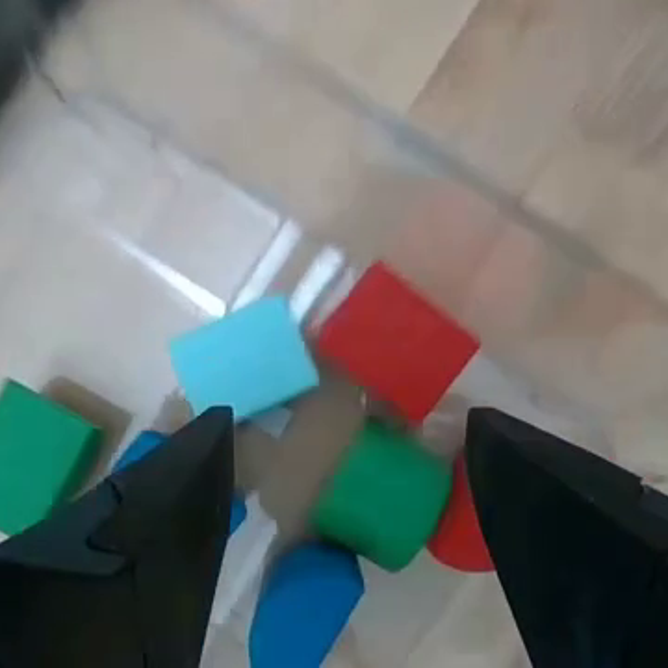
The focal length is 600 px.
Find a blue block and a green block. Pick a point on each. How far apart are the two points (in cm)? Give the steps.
Blue block: at (242, 360), depth: about 17.2 cm
Green block: at (36, 446), depth: about 17.2 cm
Offset across the image: about 6.4 cm
Depth offset = 17.2 - 17.2 = 0.0 cm
Straight-line distance = sqrt(offset across the image^2 + depth offset^2) = sqrt(6.4^2 + 0.0^2) = 6.4 cm
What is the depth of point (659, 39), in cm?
19.6
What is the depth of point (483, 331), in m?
0.193
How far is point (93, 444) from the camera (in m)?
0.180
